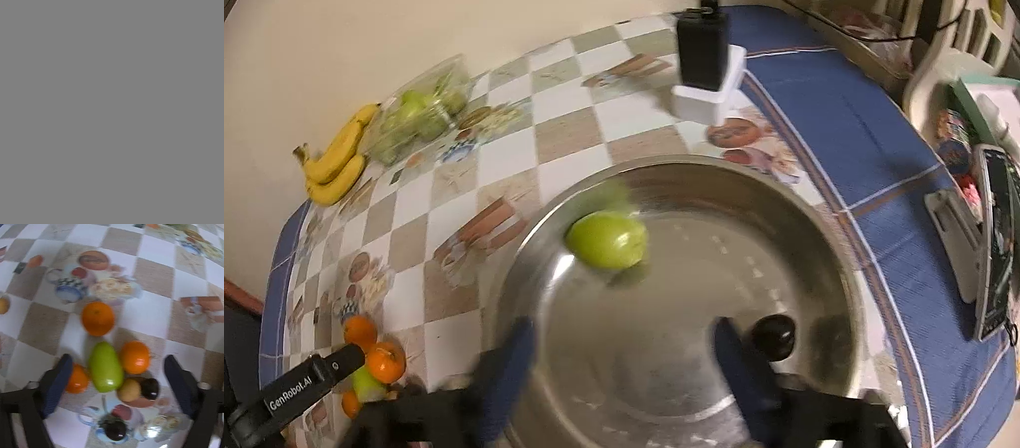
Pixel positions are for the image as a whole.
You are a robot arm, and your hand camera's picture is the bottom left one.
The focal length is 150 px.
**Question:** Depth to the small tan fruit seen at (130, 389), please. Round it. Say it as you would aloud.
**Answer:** fifteen centimetres

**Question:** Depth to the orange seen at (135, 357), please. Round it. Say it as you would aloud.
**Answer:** fifteen centimetres

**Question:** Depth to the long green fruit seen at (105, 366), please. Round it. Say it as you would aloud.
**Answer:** fourteen centimetres

